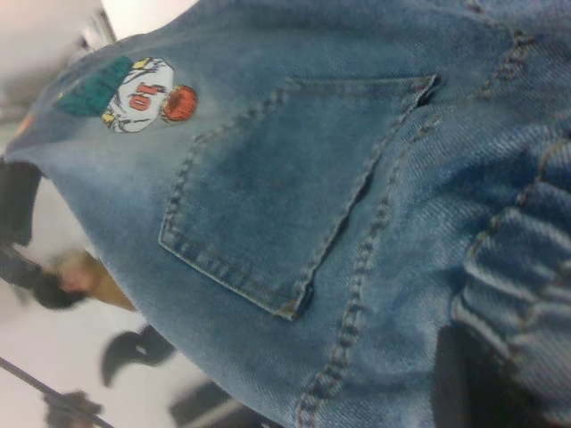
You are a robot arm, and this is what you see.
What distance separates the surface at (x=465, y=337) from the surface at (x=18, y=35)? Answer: 114.7 centimeters
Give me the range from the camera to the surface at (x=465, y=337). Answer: 11.0 centimeters
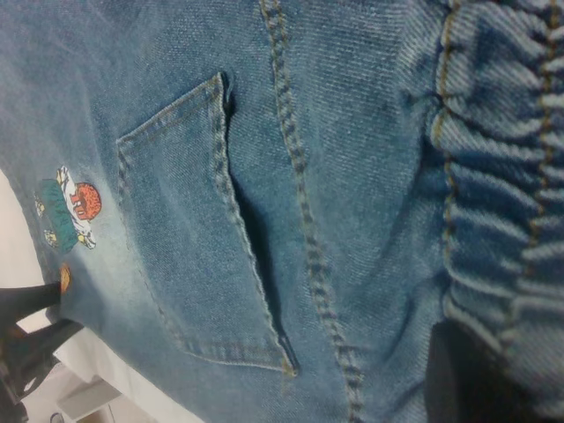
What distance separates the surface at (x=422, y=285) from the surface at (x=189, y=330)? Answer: 16.1 centimeters
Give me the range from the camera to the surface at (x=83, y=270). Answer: 40.7 centimeters
